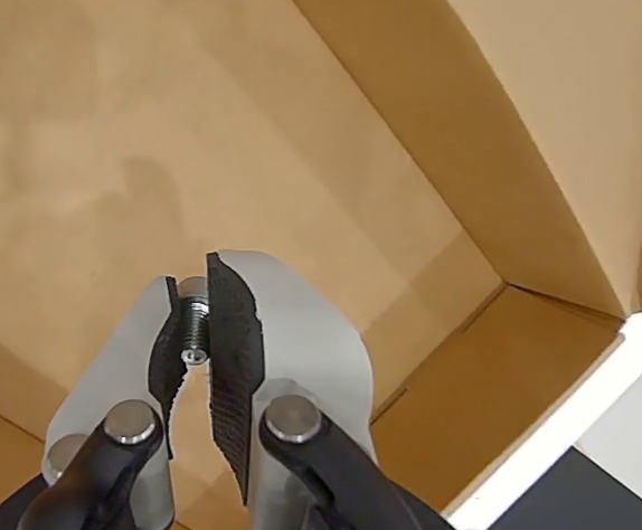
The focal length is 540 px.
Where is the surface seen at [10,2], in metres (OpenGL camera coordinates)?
(-0.106, 0.089, -0.171)

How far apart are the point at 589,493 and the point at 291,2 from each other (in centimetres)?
97.0

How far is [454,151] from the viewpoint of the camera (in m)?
0.224

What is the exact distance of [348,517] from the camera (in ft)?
0.239

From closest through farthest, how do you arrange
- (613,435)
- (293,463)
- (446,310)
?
1. (293,463)
2. (446,310)
3. (613,435)

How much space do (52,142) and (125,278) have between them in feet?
0.194

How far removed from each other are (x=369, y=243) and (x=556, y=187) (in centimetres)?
8.1

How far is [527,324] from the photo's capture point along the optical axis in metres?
0.264

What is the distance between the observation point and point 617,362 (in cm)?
35.1

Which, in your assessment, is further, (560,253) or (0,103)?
(560,253)

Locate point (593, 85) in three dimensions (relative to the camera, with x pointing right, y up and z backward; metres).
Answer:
(0.108, 0.072, -0.232)

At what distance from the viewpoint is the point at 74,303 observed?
8.13 inches

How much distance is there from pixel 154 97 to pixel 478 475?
0.200m

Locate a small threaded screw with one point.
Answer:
(192, 329)

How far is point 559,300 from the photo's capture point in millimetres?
263

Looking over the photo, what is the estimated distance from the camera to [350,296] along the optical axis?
254mm

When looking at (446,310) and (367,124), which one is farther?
(446,310)

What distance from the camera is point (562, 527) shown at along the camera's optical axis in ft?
2.960
